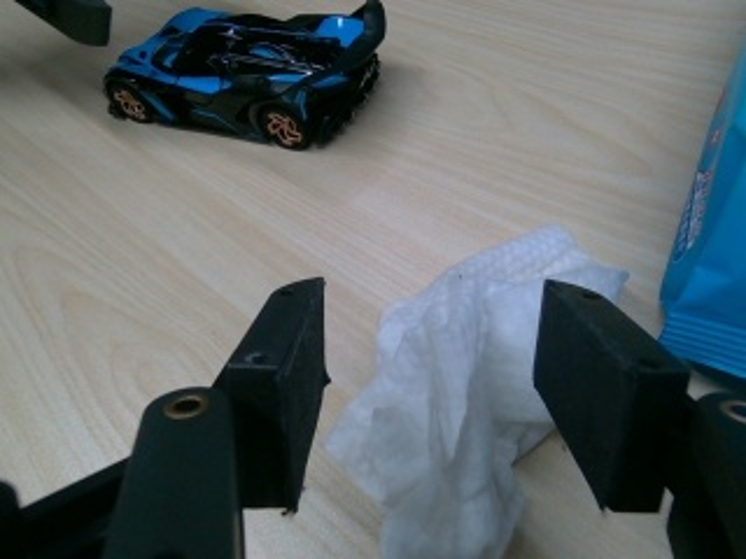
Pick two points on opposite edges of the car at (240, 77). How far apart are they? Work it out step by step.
Actual size ≈ 13.1 cm
Endpoints: (103, 83), (378, 72)
Size in the image = √((378 - 103)² + (83 - 72)²) = 275 px
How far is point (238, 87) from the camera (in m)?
0.212
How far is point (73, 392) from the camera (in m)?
0.163
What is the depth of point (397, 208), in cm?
19.0
